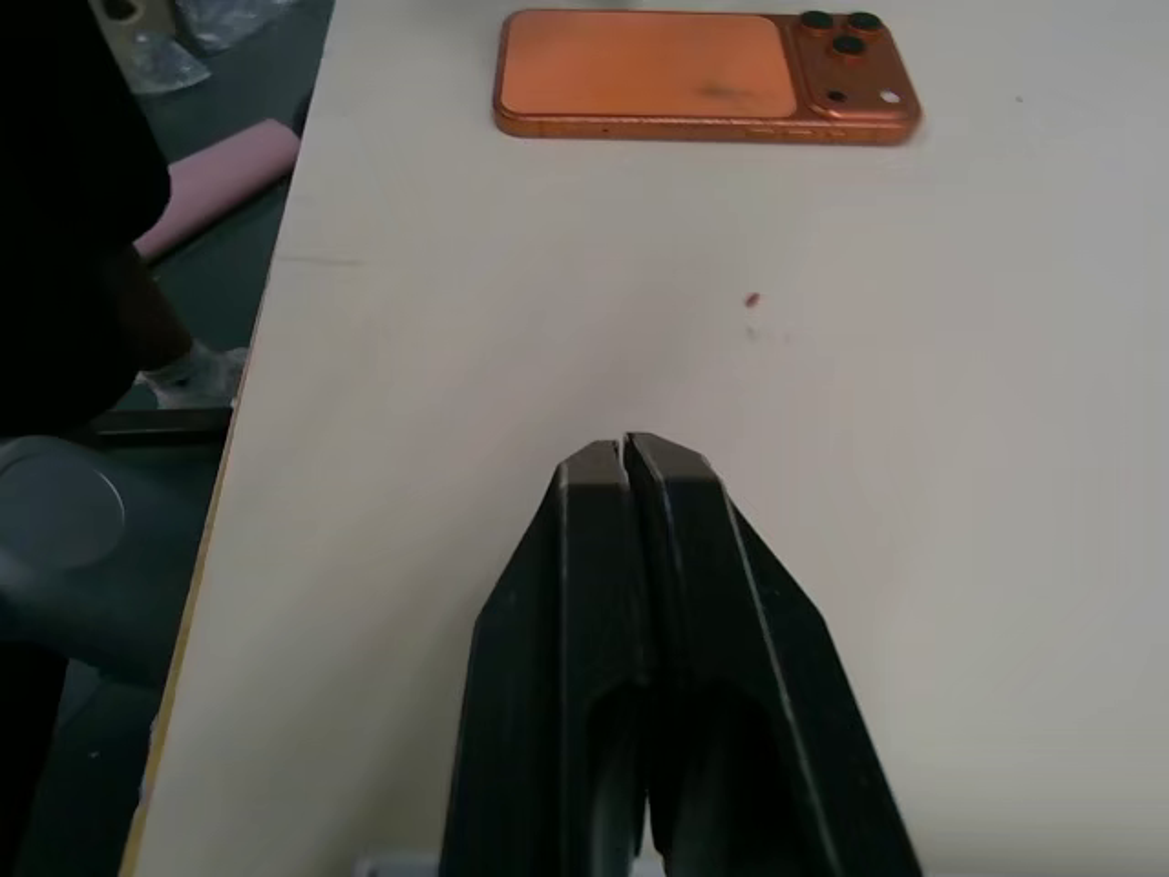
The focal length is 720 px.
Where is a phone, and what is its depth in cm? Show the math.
Pixel: (687, 90)
Edges: (498, 71), (909, 78)
Apparent size = sqrt((909 - 498)^2 + (78 - 71)^2) = 411 px
Physical size: about 14.2 cm
Distance = focal length * physical size / apparent size = 720 * 14.2 / 411 = 24.9 cm
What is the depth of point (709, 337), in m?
0.192
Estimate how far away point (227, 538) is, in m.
0.162
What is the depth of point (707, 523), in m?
0.069
